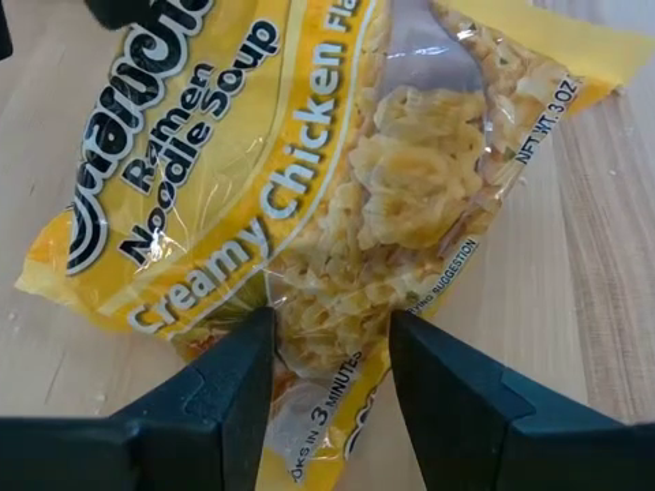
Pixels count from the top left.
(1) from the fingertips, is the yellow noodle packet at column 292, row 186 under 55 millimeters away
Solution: Yep
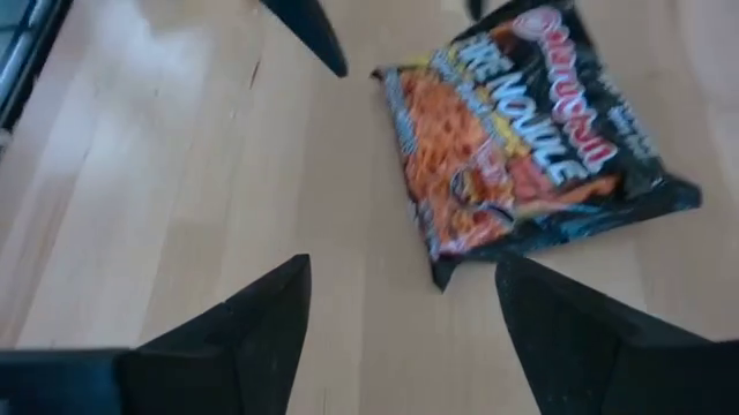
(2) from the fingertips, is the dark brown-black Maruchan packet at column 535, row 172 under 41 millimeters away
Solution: Nope
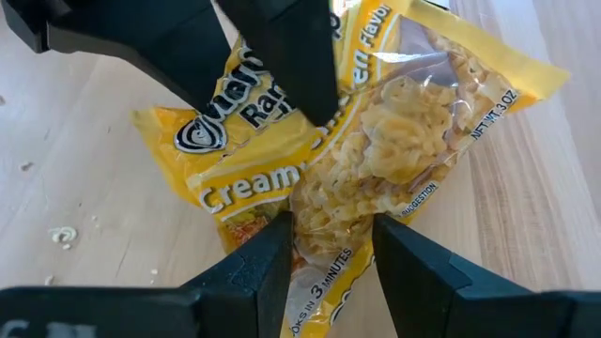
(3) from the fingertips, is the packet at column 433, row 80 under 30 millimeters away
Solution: Nope
